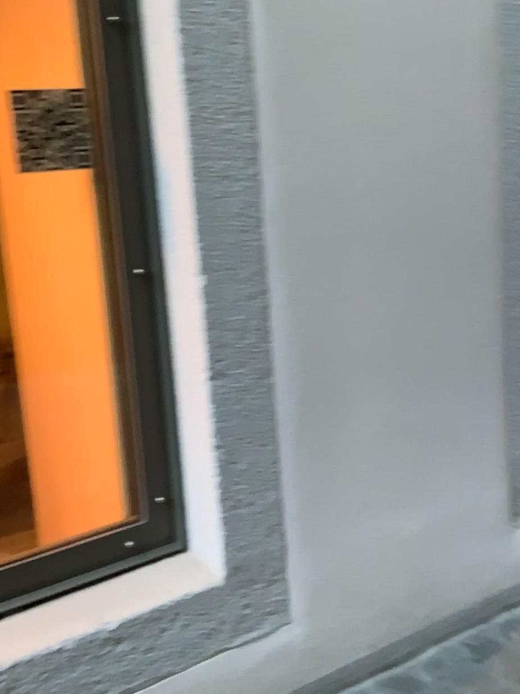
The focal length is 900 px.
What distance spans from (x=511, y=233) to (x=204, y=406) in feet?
2.84

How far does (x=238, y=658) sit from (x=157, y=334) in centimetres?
67

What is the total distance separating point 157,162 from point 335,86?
393 millimetres

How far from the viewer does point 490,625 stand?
223 centimetres

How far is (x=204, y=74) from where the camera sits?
163 cm

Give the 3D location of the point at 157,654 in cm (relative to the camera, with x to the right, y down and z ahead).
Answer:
(-19, 58, 176)

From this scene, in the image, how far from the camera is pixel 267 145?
1.70m

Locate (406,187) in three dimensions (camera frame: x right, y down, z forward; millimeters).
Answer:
(315, -343, 1906)

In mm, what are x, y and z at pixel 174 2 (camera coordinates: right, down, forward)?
(-152, -614, 1577)

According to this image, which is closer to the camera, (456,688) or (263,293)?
(263,293)

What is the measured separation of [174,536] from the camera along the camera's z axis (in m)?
1.89

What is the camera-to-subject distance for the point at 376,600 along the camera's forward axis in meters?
2.04

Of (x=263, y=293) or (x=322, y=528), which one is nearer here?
(x=263, y=293)

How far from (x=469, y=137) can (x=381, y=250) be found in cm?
36

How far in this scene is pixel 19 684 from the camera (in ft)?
5.30

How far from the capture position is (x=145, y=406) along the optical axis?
1855 millimetres

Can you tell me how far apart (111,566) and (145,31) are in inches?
40.9

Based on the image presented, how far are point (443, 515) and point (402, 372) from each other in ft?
1.26

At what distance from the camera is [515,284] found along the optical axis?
212cm

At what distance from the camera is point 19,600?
1737 millimetres
